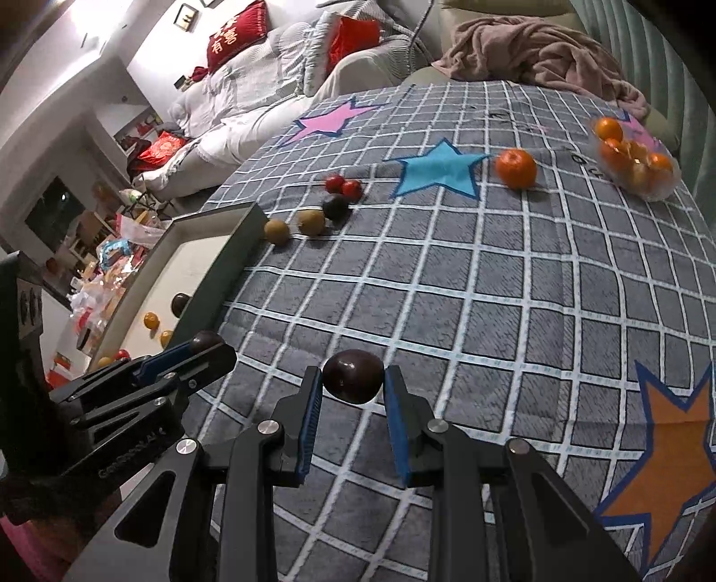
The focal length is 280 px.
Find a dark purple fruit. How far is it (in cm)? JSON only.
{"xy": [351, 372], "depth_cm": 11.5}
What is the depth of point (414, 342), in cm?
16.7
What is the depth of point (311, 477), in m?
0.141
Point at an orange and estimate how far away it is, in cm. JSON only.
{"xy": [515, 166], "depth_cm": 18.4}
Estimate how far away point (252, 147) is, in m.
1.205
